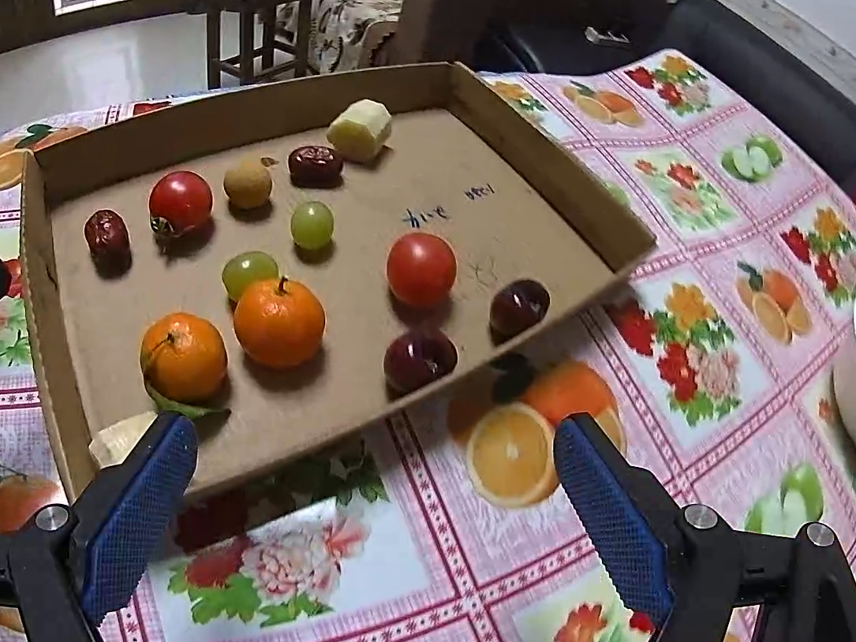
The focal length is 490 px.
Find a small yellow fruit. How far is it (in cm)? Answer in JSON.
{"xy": [248, 185], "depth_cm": 24.1}
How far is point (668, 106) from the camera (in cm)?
41.1
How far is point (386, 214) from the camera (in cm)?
26.6
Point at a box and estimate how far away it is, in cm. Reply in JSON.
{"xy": [462, 171], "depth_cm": 30.4}
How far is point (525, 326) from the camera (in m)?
0.210
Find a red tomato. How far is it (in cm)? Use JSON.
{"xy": [419, 263], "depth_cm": 21.2}
